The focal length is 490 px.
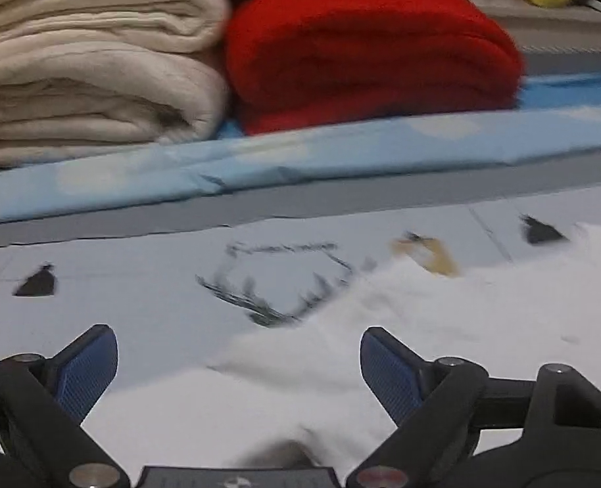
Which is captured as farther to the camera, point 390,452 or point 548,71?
point 548,71

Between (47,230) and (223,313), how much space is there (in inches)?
13.26

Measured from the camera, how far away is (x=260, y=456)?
345 millimetres

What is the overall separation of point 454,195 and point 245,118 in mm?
429

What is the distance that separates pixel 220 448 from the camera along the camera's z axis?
35.0cm

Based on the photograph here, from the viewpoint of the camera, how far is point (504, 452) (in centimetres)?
6.6

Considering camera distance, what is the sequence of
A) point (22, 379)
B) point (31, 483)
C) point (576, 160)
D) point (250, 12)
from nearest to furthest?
1. point (31, 483)
2. point (22, 379)
3. point (576, 160)
4. point (250, 12)

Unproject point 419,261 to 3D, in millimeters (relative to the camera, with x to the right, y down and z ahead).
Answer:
(133, 20, 535)

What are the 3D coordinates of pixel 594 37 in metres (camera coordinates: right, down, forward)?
(0.987, -0.649, 1.288)

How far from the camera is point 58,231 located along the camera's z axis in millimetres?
635

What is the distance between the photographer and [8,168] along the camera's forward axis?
2.749 feet

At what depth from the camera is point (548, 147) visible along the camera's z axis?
28.82 inches

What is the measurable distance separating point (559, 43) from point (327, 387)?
141.2 cm

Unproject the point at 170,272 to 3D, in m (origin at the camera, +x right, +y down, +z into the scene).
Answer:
(-0.147, 0.034, 0.543)

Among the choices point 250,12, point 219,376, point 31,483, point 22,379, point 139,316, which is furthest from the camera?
point 250,12

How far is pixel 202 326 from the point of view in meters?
0.466

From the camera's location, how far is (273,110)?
0.859 metres

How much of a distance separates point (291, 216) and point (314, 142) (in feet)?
0.632

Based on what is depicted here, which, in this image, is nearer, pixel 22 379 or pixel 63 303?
pixel 22 379

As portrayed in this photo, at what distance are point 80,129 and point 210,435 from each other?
0.660 m

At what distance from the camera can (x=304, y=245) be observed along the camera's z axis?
0.577m

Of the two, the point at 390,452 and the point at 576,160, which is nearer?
the point at 390,452

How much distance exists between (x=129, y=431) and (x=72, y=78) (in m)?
0.651
